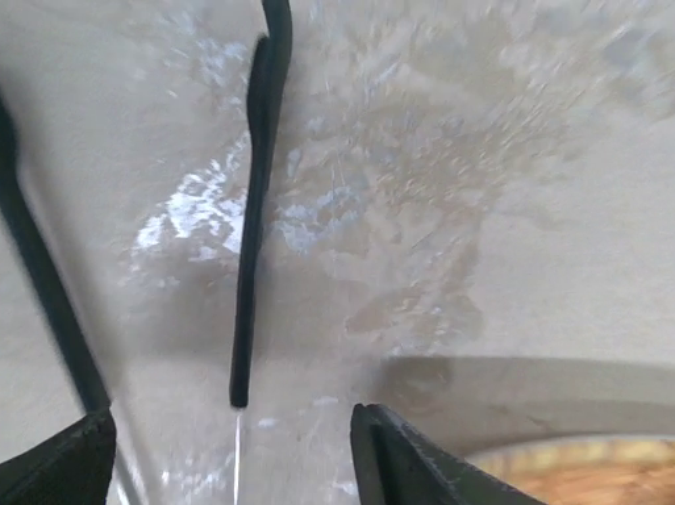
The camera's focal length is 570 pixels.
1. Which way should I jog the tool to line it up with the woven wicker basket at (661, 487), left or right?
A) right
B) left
A
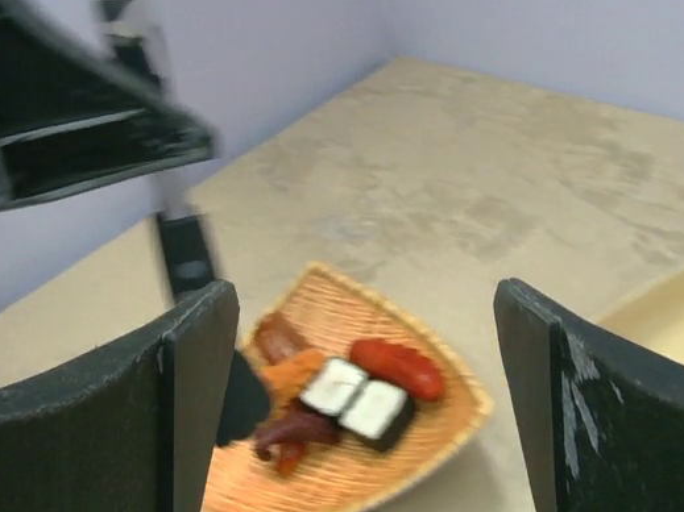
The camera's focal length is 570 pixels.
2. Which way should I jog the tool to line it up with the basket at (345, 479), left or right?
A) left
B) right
A
